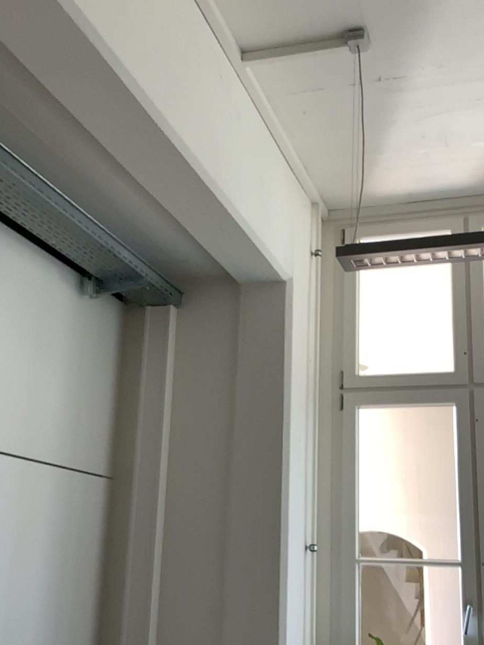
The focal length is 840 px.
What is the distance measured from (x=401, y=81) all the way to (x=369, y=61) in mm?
177

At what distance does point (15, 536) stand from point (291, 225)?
70.8 inches

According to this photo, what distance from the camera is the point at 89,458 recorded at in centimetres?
360

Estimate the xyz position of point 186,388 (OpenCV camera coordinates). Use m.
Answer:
(-0.25, 0.30, 3.73)

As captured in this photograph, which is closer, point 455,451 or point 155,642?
point 155,642

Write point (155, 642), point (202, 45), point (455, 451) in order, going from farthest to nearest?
point (455, 451), point (155, 642), point (202, 45)

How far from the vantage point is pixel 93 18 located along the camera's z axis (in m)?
2.16

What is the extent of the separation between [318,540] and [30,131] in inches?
86.5

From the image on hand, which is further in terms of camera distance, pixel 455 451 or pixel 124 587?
pixel 455 451

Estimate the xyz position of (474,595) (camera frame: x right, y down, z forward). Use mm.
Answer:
(1010, 1183, 3553)

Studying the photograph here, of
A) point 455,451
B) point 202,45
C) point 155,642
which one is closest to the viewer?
point 202,45

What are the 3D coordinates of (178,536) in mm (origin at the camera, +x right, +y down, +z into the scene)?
(-269, 914, 3550)

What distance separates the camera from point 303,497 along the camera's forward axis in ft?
11.9

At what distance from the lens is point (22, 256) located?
10.4ft

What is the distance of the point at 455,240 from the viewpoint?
8.44ft

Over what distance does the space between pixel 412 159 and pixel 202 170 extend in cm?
130

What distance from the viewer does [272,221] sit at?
360 centimetres

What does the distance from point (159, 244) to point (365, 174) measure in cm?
110

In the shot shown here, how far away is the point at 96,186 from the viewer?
2991mm

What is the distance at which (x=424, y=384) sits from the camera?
393 cm

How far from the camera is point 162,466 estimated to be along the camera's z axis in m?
3.67

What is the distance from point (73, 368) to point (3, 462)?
0.63 m
